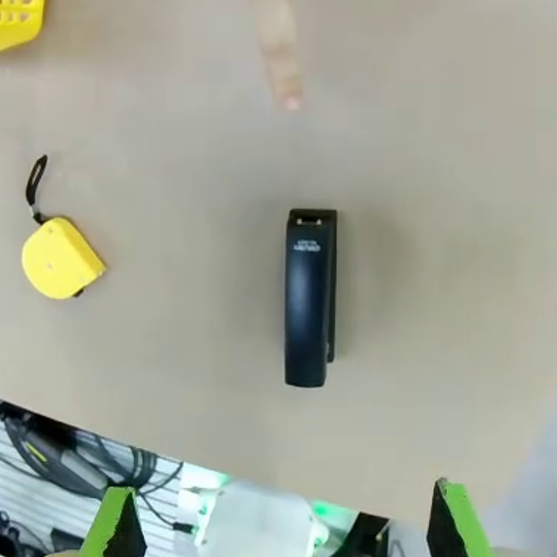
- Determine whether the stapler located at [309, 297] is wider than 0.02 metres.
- Yes
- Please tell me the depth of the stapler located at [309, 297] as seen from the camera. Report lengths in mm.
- 342 millimetres
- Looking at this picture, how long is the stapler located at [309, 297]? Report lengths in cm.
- 11.9 centimetres
